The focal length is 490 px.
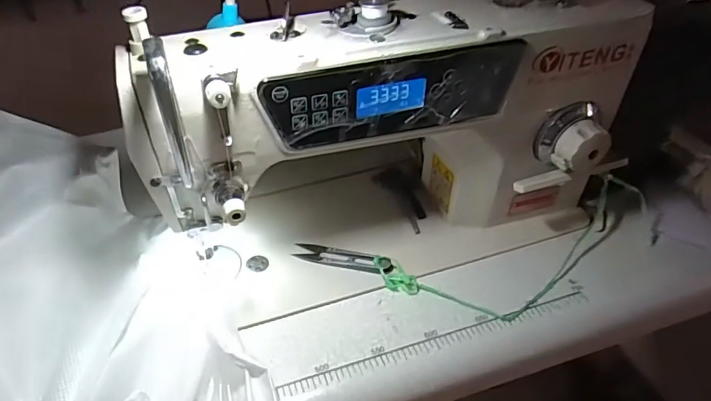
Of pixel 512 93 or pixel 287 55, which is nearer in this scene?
pixel 287 55

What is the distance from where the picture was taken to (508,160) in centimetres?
47.1

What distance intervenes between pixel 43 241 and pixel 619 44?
521 millimetres

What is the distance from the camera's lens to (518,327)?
0.434 m

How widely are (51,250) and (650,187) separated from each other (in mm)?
597

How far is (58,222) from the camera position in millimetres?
433

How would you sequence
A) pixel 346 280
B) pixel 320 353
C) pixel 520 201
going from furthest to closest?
pixel 520 201
pixel 346 280
pixel 320 353

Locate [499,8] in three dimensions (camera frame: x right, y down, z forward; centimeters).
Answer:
(11.5, -15.4, 41.7)

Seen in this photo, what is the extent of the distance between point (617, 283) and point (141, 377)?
42.2 centimetres

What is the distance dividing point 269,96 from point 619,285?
0.361 meters

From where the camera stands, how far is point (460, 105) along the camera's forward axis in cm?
40.7

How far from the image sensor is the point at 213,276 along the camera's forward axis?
466 millimetres

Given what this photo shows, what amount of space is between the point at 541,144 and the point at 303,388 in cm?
30.2

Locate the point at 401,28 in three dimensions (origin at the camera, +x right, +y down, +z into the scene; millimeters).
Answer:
(33, -130, 385)

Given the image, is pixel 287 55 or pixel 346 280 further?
pixel 346 280

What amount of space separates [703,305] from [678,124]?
0.235 meters

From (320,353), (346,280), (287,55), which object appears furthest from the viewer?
(346,280)

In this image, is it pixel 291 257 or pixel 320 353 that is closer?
pixel 320 353

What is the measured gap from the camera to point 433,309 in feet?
1.461

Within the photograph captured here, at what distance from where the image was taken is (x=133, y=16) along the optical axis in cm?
33.1

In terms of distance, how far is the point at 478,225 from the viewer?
51.9 cm

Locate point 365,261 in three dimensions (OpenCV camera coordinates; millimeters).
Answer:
(8, 61, 481)

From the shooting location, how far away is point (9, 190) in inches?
17.02
